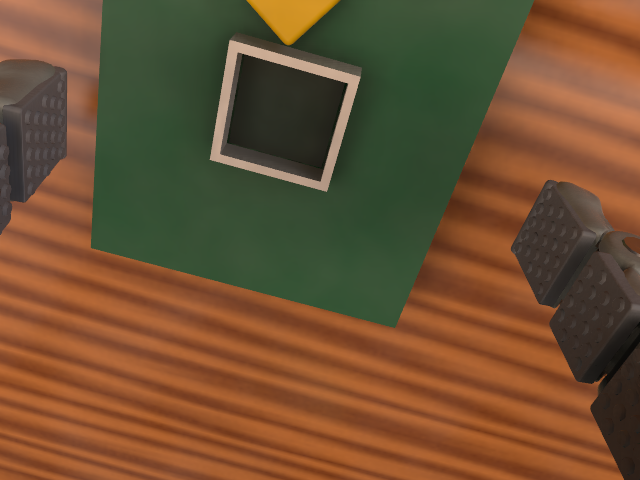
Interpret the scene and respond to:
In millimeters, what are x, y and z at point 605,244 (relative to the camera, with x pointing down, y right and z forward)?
(1, 62, 129)

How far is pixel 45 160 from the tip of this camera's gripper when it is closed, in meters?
0.06

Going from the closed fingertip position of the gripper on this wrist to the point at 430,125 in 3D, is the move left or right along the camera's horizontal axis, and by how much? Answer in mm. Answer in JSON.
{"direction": "right", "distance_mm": 40}

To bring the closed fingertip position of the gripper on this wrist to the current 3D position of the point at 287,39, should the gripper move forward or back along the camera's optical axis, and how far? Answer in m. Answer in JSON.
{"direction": "forward", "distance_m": 0.035}

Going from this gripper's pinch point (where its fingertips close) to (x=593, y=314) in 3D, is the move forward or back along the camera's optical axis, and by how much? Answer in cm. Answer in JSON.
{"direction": "back", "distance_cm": 2.7}

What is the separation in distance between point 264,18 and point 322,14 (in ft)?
0.06

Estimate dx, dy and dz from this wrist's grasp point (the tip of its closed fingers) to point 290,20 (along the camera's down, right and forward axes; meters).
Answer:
(-0.048, -0.006, 0.032)

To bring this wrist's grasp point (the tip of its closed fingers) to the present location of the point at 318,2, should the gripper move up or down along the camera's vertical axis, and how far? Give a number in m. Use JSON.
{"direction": "up", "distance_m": 0.052}

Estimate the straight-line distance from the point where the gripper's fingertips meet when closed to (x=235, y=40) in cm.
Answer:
6.2

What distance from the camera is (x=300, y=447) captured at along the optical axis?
331 millimetres

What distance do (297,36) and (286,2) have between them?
10 millimetres

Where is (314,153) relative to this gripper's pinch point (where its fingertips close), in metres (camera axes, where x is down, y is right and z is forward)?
(-0.012, 0.000, 0.063)

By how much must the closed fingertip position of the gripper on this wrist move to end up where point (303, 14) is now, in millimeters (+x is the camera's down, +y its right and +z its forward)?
(-49, -3, 30)

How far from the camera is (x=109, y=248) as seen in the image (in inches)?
9.63

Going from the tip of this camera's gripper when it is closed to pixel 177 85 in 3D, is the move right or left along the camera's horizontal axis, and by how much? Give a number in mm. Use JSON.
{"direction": "left", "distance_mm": 46}

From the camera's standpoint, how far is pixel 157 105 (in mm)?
209

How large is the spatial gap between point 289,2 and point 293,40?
11mm

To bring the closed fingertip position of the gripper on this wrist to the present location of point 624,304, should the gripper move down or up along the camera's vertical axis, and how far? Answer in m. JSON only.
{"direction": "down", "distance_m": 0.031}

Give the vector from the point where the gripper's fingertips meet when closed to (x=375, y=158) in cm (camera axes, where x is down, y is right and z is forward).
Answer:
(-1.0, 2.2, 6.3)

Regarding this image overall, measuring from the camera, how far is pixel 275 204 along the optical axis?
22.6cm
